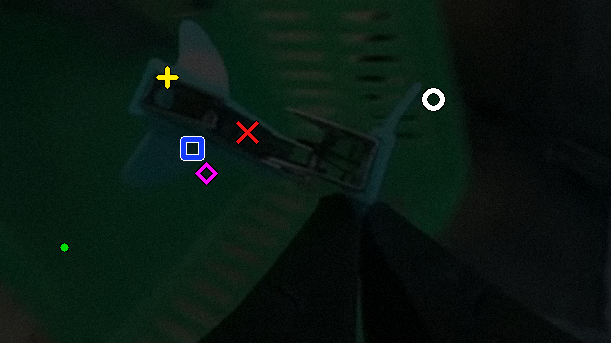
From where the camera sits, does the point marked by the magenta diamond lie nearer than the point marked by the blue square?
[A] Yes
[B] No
B

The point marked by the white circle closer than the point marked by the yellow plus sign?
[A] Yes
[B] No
B

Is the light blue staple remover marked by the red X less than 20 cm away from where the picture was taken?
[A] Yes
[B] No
A

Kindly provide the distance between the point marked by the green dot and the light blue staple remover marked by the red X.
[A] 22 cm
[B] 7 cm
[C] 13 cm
B

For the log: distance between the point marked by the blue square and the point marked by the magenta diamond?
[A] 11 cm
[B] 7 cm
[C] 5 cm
B

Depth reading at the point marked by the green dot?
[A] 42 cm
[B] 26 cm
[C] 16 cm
C

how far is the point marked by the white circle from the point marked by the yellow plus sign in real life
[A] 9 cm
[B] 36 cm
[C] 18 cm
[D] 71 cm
A

